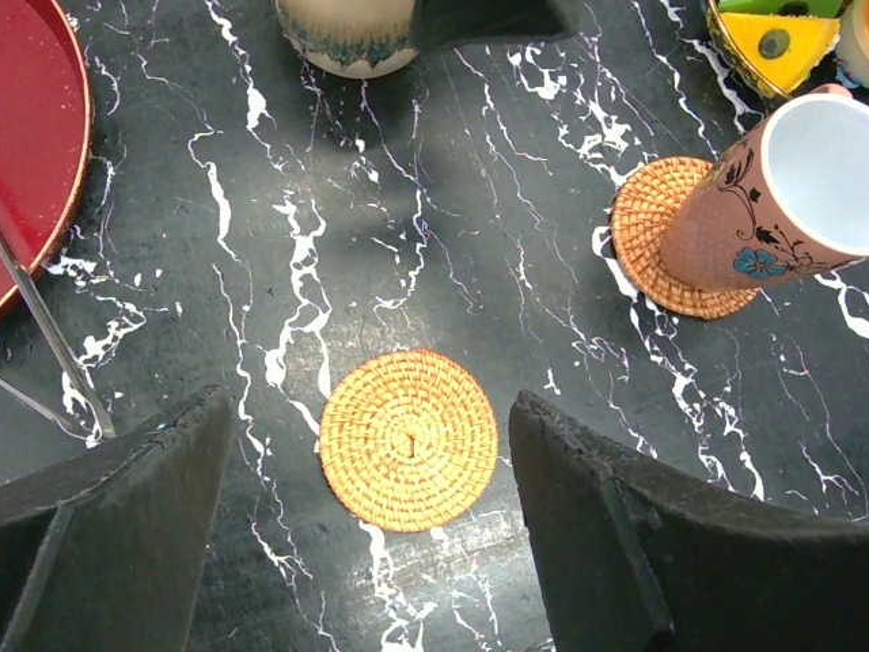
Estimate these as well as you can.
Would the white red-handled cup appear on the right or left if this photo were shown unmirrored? right
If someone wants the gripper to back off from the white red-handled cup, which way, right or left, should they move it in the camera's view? left
